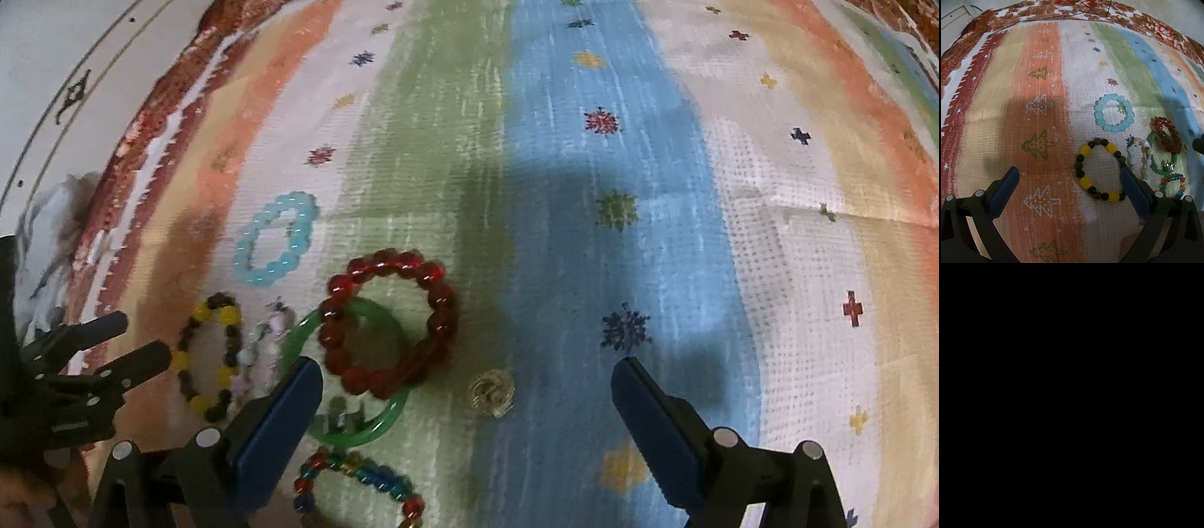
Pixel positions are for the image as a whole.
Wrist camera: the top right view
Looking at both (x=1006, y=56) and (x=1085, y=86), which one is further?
(x=1006, y=56)

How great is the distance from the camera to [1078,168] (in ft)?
0.469

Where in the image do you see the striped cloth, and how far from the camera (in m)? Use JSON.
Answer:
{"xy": [1039, 101], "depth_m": 0.182}

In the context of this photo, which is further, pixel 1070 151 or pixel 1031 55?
pixel 1031 55

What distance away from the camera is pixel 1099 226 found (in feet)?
0.379

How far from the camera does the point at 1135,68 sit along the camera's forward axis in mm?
246

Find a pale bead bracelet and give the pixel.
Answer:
[1138, 155]

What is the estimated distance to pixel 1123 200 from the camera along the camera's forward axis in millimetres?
133

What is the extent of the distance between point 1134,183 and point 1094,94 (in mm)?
154

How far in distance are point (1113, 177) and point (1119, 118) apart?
90 millimetres

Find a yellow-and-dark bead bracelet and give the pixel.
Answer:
(1098, 169)

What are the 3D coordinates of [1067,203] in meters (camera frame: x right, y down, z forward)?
(-0.005, 0.082, 0.126)

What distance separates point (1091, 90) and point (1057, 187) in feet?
0.515

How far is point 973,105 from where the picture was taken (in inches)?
6.74

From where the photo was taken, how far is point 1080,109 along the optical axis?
181 mm

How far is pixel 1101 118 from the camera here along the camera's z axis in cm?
17.8

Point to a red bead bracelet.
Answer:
(1166, 133)

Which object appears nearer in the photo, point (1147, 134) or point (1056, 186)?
point (1056, 186)

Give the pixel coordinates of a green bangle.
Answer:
(1156, 161)

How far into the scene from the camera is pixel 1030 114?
17.2 centimetres

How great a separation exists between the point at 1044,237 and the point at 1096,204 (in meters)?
0.075

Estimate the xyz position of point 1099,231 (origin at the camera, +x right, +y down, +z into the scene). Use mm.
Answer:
(33, 120, 113)

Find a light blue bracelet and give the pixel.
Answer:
[1114,114]
